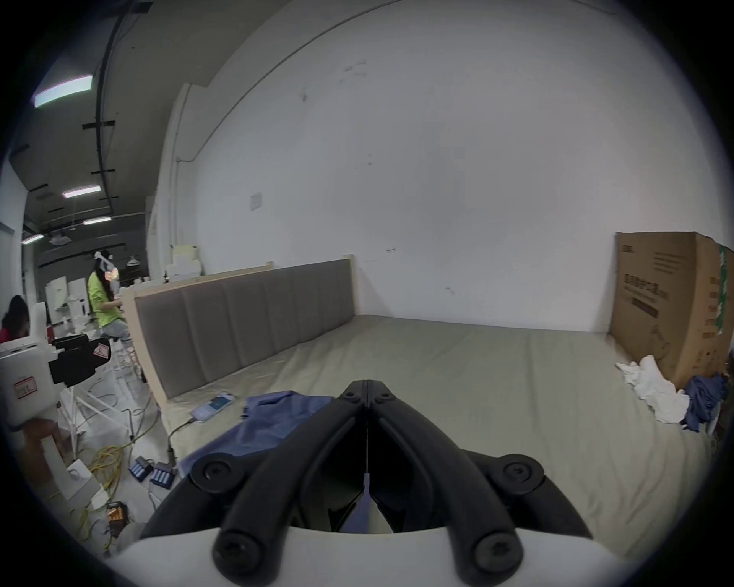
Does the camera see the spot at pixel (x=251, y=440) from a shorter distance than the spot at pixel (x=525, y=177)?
Yes
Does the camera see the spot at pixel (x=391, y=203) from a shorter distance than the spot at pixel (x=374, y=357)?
No
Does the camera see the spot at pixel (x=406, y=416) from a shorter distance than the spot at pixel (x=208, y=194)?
Yes
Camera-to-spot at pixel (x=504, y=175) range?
That's 81.7 cm.
